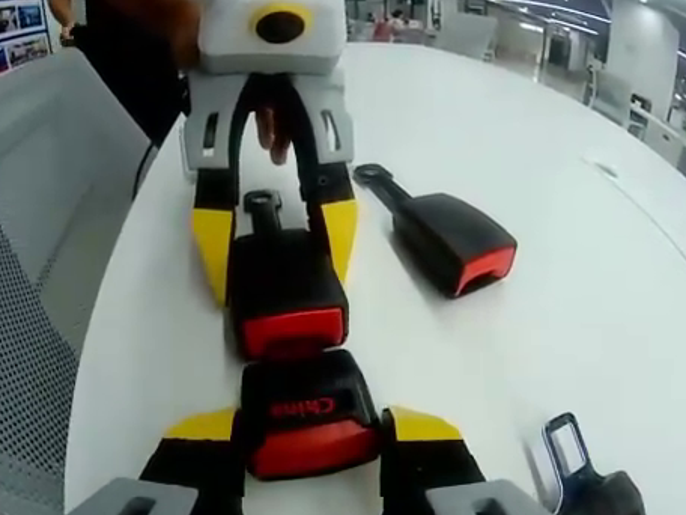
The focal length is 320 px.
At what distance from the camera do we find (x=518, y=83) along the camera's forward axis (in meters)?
0.779

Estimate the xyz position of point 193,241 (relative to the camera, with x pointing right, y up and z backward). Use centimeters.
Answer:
(-10.8, 1.3, -21.3)

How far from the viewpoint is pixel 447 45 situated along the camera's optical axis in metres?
1.319

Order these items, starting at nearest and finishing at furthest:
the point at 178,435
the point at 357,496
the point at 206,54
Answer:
the point at 178,435 < the point at 357,496 < the point at 206,54

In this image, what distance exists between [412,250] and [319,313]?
0.309 feet

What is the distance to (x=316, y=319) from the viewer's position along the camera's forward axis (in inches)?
5.21

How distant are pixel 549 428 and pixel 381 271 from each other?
0.434ft

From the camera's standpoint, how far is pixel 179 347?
0.480 feet

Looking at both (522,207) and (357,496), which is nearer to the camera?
(357,496)

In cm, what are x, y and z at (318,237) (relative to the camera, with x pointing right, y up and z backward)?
(-1.4, 1.1, -17.4)

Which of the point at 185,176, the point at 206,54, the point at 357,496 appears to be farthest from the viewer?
the point at 185,176

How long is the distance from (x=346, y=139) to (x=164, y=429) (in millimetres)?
180

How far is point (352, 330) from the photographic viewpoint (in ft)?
0.524

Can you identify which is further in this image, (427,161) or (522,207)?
(427,161)

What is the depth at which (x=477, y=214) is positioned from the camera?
0.627 ft

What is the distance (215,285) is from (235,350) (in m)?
0.035

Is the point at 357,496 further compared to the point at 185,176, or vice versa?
the point at 185,176

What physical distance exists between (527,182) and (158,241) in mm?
355

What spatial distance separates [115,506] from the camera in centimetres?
3.8

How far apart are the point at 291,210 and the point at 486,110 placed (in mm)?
467

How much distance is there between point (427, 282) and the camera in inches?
7.32

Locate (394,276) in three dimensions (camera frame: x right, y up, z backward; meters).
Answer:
(0.031, -0.011, -0.189)

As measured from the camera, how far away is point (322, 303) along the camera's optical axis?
5.34 inches
